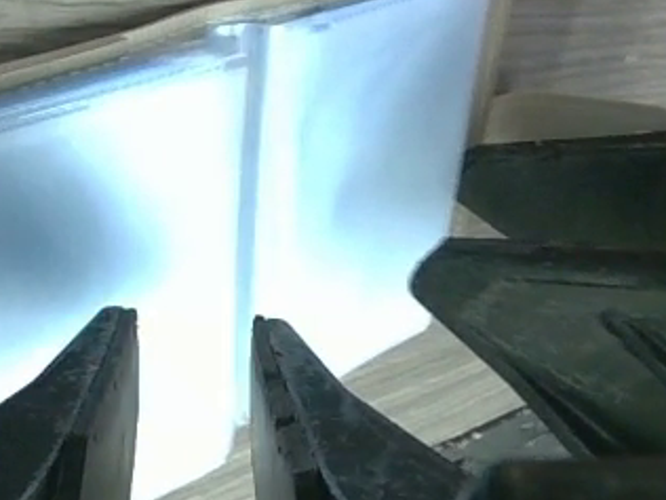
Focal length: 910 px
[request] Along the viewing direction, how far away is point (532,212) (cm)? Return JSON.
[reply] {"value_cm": 22.4}
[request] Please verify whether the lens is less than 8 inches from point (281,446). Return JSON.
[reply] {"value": true}
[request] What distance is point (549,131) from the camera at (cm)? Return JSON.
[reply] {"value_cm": 24.2}
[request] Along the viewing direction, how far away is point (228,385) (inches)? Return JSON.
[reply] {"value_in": 8.0}
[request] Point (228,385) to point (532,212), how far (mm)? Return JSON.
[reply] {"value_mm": 83}
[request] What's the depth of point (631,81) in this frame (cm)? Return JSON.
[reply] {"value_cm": 27.8}
